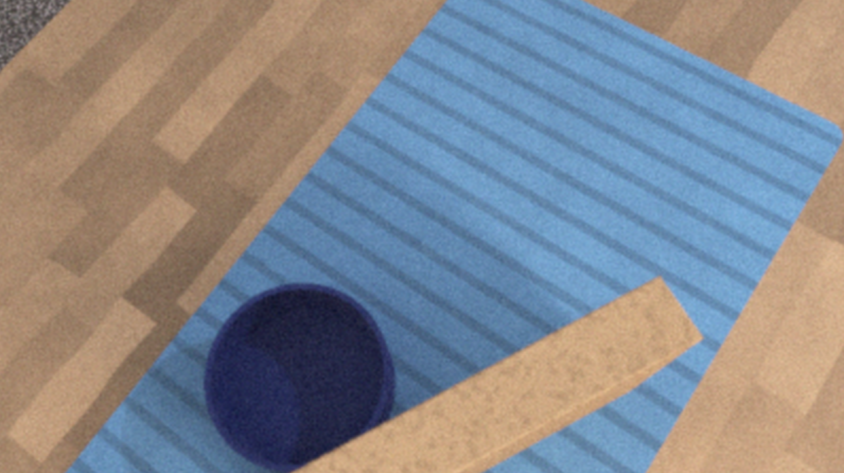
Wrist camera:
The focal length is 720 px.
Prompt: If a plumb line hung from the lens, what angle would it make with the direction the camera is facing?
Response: 21 degrees.

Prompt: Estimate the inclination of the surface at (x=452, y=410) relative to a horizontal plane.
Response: 0 degrees.

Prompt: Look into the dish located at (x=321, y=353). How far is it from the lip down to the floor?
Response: 0.029m.

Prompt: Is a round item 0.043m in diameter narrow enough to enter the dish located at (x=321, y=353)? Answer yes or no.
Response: Yes.

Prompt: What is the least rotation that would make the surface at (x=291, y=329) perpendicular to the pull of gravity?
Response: 0 degrees.

